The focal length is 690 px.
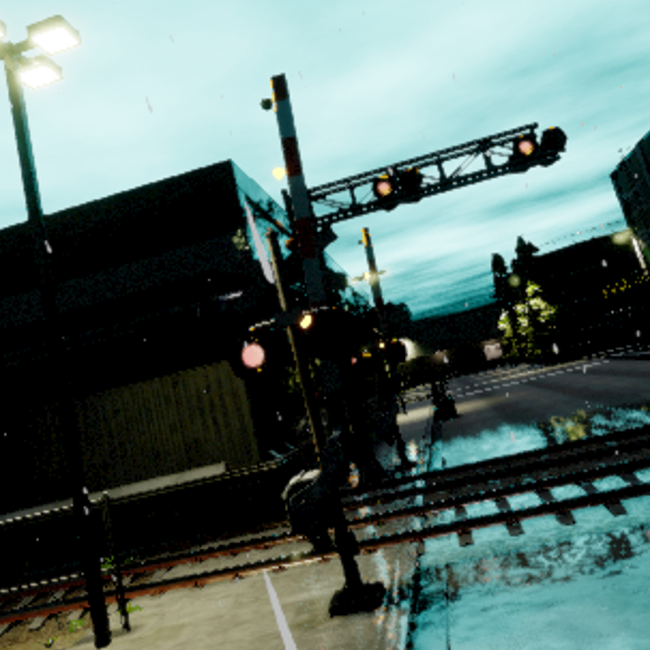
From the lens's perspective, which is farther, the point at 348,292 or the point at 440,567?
the point at 348,292

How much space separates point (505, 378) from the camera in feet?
247

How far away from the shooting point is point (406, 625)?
839cm

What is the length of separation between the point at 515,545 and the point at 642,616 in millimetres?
3437

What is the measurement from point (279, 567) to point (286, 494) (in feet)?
11.4

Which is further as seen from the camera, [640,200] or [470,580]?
[640,200]

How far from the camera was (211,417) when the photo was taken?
1741 centimetres

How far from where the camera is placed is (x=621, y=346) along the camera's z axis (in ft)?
250

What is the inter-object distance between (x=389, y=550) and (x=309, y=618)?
292cm

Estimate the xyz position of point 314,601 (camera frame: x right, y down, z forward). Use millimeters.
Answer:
(-191, 3825, 10245)

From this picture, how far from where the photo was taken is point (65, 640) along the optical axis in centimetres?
1199

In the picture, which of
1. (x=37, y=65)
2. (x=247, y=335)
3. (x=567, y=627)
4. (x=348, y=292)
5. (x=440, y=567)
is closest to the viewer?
(x=567, y=627)

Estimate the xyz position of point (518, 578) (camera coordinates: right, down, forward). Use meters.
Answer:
(2.61, 3.39, 10.05)

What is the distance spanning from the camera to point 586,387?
38.8 m

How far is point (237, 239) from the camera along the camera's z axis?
22.2 metres

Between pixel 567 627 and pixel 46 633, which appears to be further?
pixel 46 633

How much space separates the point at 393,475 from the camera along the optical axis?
20958 mm

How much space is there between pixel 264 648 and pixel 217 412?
8.98m

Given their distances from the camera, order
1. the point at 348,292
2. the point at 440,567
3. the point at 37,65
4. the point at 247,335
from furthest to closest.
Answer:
the point at 348,292 → the point at 37,65 → the point at 440,567 → the point at 247,335

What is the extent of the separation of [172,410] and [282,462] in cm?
305

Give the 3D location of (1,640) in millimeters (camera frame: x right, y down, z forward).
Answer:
(-5841, 5551, 12823)

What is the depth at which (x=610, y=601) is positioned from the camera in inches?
333

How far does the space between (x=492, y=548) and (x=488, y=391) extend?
48330 mm
